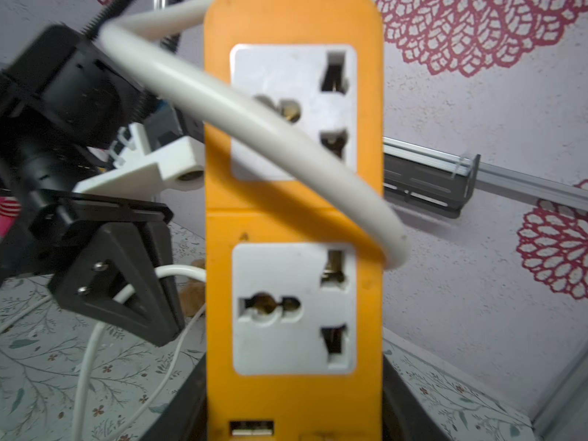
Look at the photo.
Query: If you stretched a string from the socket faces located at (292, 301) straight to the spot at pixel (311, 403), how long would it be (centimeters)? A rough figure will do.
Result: About 3 centimeters, straight-line.
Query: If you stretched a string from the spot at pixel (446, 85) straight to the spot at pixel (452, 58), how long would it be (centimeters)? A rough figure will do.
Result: About 4 centimeters, straight-line.
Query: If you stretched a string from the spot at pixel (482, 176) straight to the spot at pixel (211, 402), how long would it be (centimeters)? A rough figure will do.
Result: About 55 centimeters, straight-line.
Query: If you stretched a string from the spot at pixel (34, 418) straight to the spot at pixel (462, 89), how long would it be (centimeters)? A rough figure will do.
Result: About 83 centimeters, straight-line.
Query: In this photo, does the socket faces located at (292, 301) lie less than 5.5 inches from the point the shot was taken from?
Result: Yep
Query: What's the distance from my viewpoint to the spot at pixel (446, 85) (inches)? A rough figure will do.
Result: It's 19 inches away.
